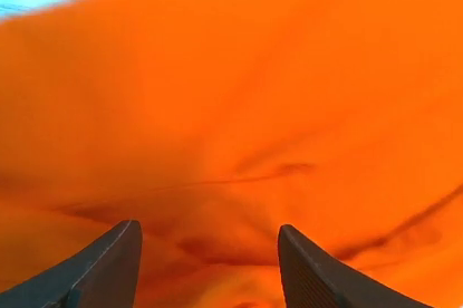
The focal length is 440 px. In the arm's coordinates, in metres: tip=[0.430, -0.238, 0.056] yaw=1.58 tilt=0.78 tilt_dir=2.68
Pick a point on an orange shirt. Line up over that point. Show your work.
Orange shirt: pixel (354, 78)
Going straight down, the gripper lands at: (176, 211)
Offset right in the picture ≈ 0.083 m
Offset up in the picture ≈ 0.053 m
Picture right, in the arm's axes = (cos(yaw), sin(yaw)) = (cos(1.58), sin(1.58)) = (-0.009, 1.000)
Picture up, in the arm's axes = (-sin(yaw), cos(yaw)) = (-1.000, -0.009)
Move = offset right × picture right + offset up × picture up = 0.083 × (-0.009, 1.000) + 0.053 × (-1.000, -0.009) = (-0.054, 0.083) m
Target = tip + move = (0.430, -0.238) + (-0.054, 0.083) = (0.376, -0.155) m
Length of the move = √((-0.054)² + 0.083²) = 0.099 m
Lined up before the move (within 0.02 m)? 0.099 ≥ 0.02, so no
